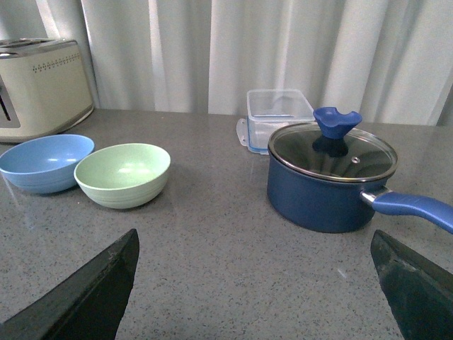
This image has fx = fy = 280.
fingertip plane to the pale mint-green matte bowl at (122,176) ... 32 centimeters
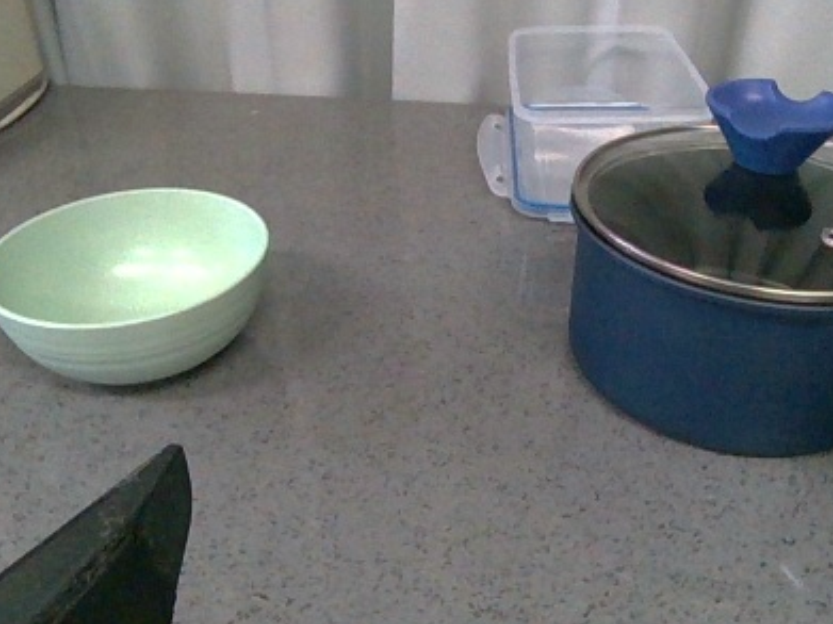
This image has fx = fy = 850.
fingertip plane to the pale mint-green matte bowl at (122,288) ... 32 centimeters
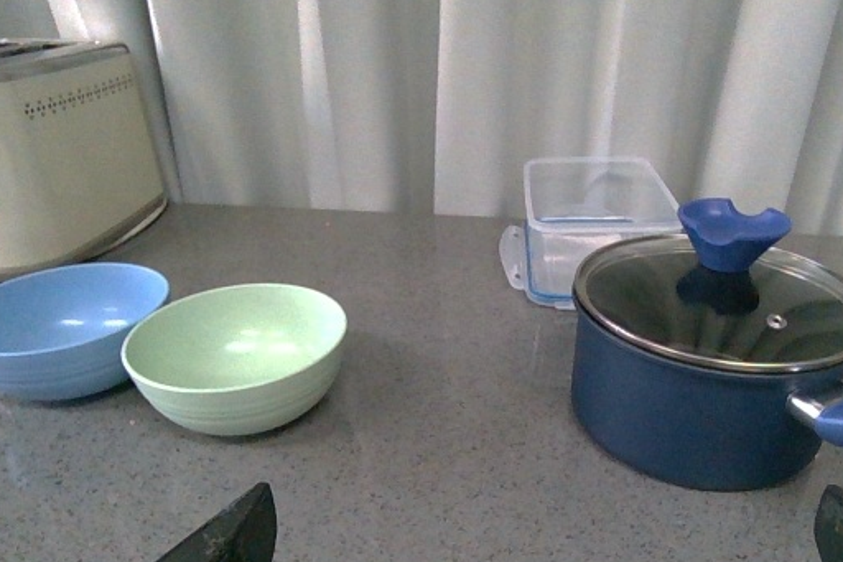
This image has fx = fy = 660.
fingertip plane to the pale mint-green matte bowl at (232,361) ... 32 centimeters
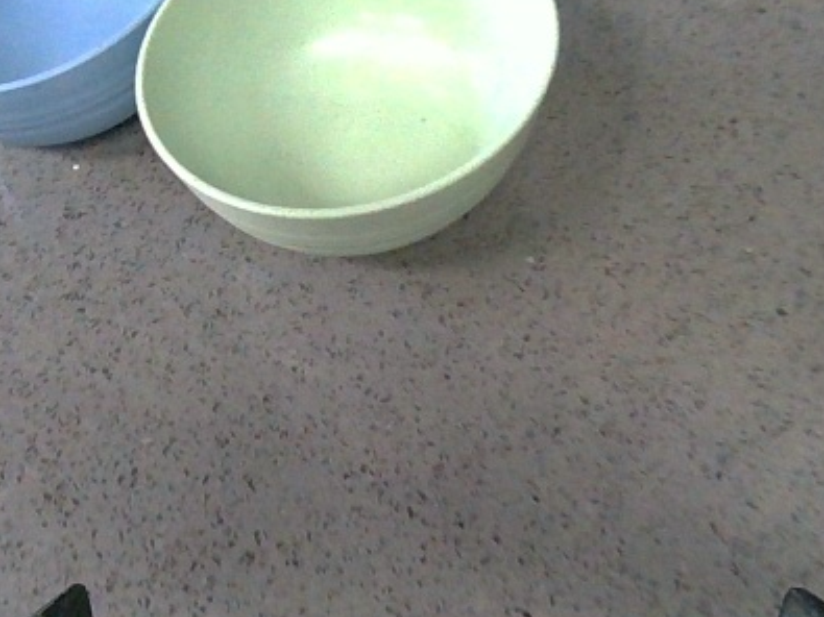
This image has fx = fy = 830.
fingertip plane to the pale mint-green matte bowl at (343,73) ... 27 centimeters
